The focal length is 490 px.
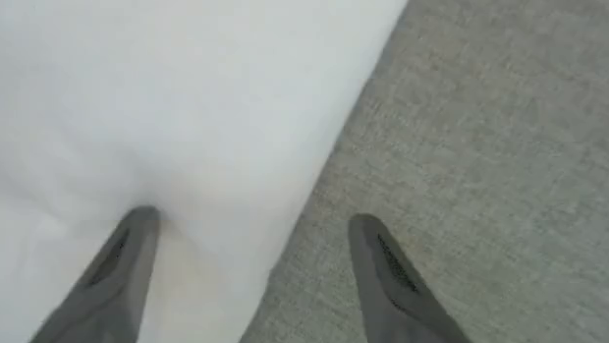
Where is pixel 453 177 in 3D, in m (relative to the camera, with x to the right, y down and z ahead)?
(0.034, 0.001, 0.119)

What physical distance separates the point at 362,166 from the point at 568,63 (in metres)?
0.05

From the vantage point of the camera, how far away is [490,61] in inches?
4.59

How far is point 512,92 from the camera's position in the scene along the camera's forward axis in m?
0.12

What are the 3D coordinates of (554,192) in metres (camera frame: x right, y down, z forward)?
(0.056, 0.005, 0.118)

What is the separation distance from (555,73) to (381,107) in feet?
0.12

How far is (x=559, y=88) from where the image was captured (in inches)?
4.57

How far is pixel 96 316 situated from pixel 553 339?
10.4cm

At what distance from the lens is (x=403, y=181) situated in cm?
12.1

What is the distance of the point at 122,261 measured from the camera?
0.08 m

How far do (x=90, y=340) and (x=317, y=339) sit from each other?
71 mm

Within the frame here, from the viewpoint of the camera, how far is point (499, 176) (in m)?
0.12

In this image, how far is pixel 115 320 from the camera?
0.07 metres

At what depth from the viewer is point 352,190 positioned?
122 mm

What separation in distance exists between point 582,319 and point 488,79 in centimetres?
6.0

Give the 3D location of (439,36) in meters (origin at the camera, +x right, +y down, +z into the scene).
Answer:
(0.031, -0.031, 0.117)

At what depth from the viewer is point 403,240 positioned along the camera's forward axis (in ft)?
0.40
